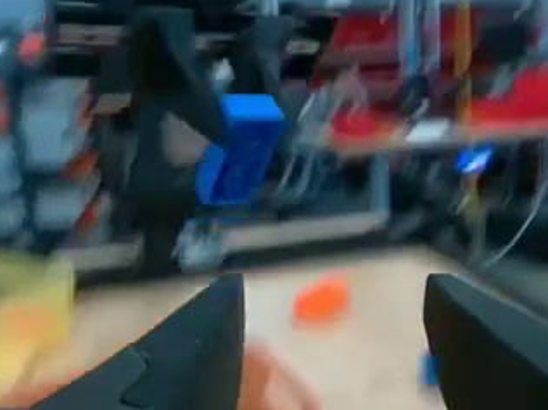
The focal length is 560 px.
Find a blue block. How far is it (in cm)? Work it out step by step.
Location: (230, 168)
Edges: (221, 204), (261, 95)
Apparent span = √((261 − 221)² + (204 − 95)²) = 116 px
Real span ≈ 6.4 cm
Depth = focal length × real span ÷ apparent span = 560 × 6.4 ÷ 116 = 30.9 cm
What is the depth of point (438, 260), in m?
0.75
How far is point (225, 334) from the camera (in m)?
0.08
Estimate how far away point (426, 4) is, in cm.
413.8
